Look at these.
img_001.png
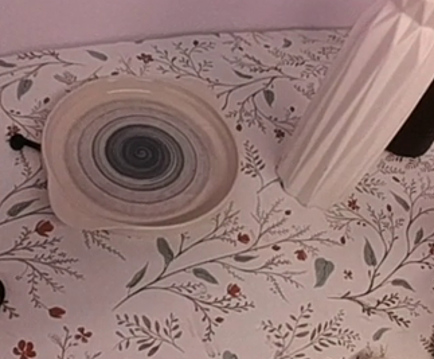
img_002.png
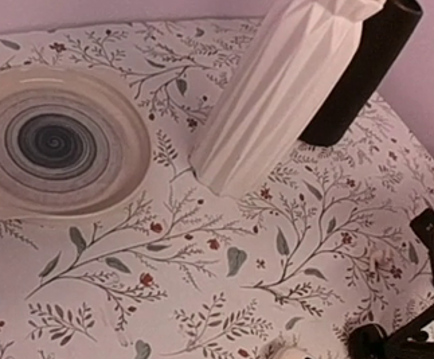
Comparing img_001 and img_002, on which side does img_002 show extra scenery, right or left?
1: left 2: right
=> 2
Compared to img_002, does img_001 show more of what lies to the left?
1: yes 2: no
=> 1
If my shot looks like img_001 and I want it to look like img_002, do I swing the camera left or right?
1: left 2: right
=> 2
